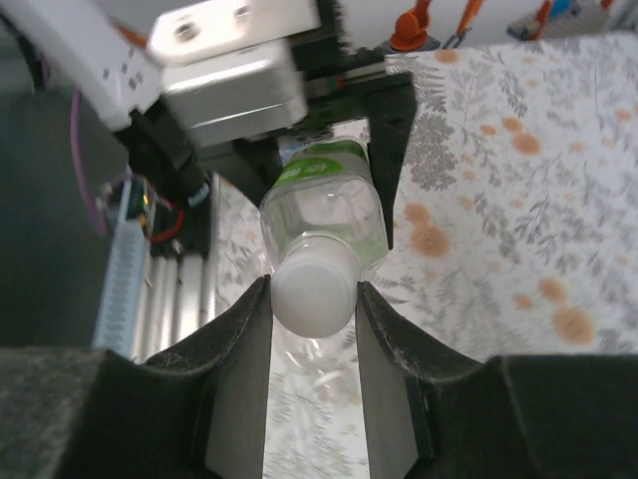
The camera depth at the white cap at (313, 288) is five inches.
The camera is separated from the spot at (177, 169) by seventeen inches.
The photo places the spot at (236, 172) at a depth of eight inches.
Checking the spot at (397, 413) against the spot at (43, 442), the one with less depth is the spot at (43, 442).
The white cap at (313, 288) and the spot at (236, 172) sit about three inches from each other.
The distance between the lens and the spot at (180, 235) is nineteen inches.
